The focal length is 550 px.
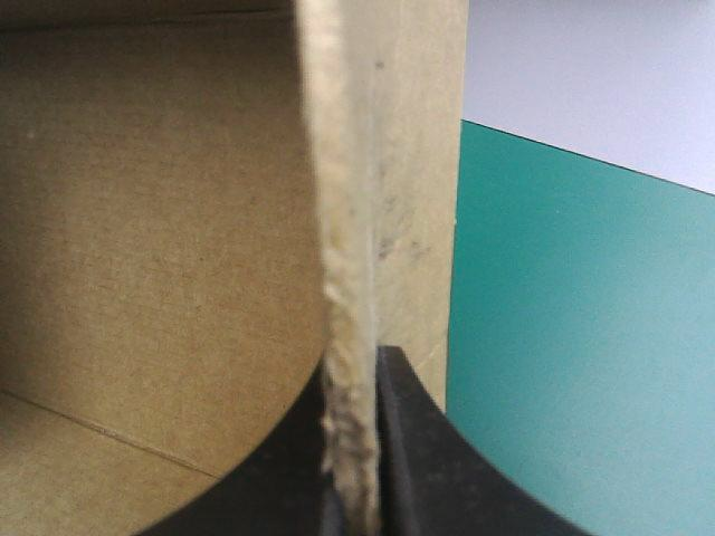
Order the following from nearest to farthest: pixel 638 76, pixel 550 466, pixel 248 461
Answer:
pixel 248 461 → pixel 550 466 → pixel 638 76

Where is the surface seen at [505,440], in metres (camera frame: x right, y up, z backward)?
(0.112, -0.149, -0.417)

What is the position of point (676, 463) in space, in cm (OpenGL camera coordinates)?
(21.6, -15.0, -37.5)

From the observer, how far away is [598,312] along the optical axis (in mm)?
449

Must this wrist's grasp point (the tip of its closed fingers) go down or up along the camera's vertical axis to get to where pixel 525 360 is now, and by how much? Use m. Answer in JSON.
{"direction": "down", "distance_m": 0.063}

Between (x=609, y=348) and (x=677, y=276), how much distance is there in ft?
0.28

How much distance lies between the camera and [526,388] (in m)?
0.43

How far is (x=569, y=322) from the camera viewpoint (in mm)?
452

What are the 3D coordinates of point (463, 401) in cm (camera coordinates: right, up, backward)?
(8.5, -12.8, -44.3)

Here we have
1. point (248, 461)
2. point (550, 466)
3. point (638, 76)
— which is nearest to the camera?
point (248, 461)

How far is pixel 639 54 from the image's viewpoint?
1.909ft

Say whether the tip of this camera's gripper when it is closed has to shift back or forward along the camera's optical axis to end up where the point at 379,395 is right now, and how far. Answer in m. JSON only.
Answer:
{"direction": "back", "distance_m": 0.026}

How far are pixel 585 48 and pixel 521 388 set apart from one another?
1.276 feet

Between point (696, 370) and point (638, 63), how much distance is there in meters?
0.33

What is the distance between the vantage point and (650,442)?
0.39m

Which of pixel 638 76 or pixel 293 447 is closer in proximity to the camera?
pixel 293 447

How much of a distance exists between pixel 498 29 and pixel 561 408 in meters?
0.46

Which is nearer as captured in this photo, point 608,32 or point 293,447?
point 293,447

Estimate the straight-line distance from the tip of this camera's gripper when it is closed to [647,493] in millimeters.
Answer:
343

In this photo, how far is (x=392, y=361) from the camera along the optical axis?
110 mm

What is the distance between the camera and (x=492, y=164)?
0.57 meters

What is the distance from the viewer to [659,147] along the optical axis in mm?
515

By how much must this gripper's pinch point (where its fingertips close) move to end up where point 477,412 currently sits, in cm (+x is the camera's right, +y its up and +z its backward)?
(9.4, -10.2, -31.2)

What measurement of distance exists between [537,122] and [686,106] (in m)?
0.13

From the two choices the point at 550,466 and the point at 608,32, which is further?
the point at 608,32

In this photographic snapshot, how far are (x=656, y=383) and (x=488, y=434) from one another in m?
0.13

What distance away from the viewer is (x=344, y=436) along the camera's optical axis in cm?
8.6
